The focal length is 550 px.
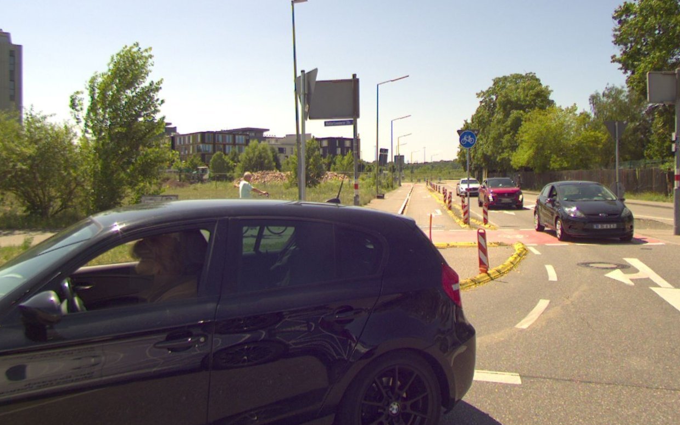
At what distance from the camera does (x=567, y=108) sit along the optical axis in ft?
190

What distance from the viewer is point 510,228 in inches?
663

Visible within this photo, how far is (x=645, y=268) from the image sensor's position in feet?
30.9

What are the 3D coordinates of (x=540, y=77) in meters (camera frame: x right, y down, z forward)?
(27.60, -18.04, 75.07)

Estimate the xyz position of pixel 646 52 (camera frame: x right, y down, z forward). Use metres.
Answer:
(25.22, -12.72, 44.91)

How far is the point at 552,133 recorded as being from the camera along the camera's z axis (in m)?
55.1

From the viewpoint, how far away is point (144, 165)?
19.3 meters

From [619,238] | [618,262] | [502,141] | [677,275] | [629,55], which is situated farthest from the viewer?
[502,141]

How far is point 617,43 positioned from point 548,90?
75.4 feet

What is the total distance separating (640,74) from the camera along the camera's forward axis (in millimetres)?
40294

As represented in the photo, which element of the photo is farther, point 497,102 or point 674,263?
point 497,102

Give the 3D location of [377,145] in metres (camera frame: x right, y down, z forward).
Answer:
(2.77, -4.90, 40.71)

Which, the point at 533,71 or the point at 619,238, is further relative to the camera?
the point at 533,71

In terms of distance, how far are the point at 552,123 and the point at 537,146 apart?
2.53 metres

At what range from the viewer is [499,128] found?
2567 inches

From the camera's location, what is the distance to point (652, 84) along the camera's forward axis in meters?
14.3

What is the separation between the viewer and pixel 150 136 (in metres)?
18.6

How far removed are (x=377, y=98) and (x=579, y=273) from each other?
32.8 m

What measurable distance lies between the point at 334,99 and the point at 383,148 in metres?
23.7

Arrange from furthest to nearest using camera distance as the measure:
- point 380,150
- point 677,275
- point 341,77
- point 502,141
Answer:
point 502,141 → point 380,150 → point 341,77 → point 677,275

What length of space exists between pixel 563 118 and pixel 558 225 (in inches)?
1844

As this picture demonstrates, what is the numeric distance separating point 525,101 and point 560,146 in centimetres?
1036

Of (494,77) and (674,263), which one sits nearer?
(674,263)
